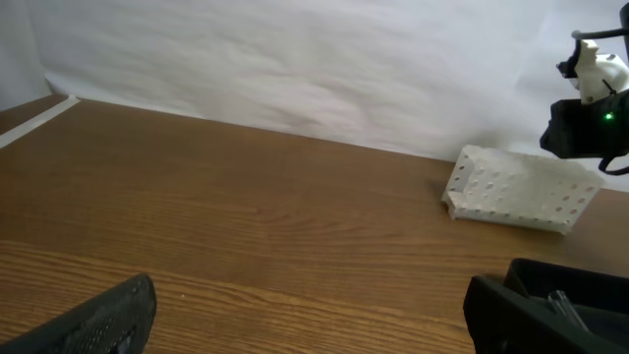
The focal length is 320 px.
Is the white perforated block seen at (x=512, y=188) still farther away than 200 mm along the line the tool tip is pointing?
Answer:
yes
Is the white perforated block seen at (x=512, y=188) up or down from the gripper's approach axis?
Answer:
down
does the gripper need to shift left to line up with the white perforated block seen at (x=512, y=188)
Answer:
no
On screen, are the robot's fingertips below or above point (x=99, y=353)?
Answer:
above
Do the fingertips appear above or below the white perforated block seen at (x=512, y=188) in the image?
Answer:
below
